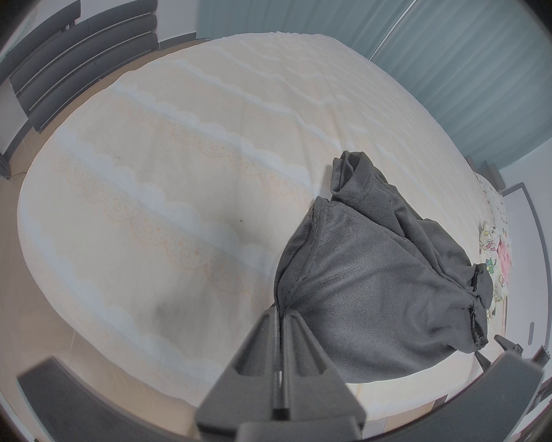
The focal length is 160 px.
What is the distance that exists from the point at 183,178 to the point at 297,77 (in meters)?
0.251

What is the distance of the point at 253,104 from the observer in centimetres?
15.6

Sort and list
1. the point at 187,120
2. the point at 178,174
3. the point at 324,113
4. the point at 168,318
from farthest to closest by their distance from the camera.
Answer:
1. the point at 324,113
2. the point at 187,120
3. the point at 178,174
4. the point at 168,318

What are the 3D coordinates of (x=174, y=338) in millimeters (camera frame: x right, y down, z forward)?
(-56, 64, 68)

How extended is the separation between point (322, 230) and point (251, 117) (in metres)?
0.128

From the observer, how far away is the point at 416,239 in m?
0.144

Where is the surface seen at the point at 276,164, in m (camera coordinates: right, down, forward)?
(0.001, -0.047, 0.132)

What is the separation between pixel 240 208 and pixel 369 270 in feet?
0.368

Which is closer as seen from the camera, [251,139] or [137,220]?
[137,220]

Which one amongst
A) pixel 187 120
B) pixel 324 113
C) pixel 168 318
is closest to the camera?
pixel 168 318

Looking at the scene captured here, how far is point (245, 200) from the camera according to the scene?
0.111m

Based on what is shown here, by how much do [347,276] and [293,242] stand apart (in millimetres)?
50

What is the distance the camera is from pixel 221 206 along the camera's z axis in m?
0.104

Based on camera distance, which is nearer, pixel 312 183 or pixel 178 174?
pixel 178 174

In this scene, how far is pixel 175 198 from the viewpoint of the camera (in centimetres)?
9.6

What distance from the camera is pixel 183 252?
86 millimetres

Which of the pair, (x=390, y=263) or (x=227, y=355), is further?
(x=390, y=263)

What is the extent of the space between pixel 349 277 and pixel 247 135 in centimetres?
14.5

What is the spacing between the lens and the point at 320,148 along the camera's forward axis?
0.157 metres

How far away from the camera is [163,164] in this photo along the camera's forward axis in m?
0.100

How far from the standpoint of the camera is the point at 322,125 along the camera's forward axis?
17.6cm

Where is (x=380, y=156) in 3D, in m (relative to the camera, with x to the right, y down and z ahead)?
(0.141, -0.088, 0.191)

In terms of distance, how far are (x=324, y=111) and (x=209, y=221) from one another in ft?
0.664
